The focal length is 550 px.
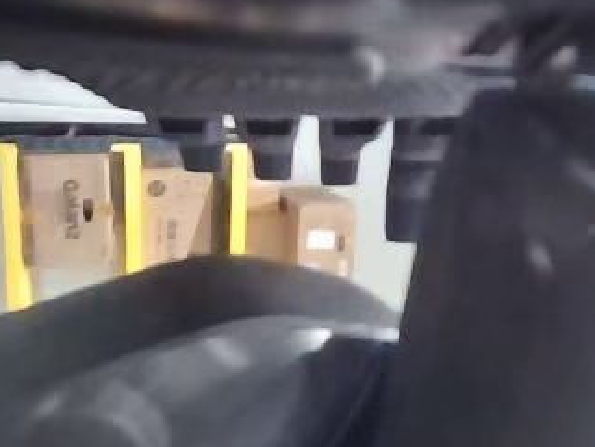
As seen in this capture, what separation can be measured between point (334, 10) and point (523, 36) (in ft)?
0.054

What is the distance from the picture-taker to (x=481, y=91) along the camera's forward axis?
4.8cm

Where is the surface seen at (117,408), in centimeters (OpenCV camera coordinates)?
(-1.6, 1.6, 4.9)

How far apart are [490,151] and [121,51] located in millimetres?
34

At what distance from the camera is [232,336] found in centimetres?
5.7

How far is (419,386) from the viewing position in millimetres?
51

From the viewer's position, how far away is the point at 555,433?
0.043 m

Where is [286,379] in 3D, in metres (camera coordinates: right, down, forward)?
(-0.001, 0.016, 0.056)

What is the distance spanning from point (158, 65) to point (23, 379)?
0.031 metres

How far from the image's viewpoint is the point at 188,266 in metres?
0.066

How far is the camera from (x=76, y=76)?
0.066m

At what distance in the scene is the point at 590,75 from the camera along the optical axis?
46mm

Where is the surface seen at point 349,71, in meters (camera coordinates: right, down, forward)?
(0.005, -0.014, 0.051)

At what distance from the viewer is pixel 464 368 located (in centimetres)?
4.7

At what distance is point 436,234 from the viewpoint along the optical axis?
4.9 centimetres

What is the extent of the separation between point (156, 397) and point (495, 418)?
0.098 ft
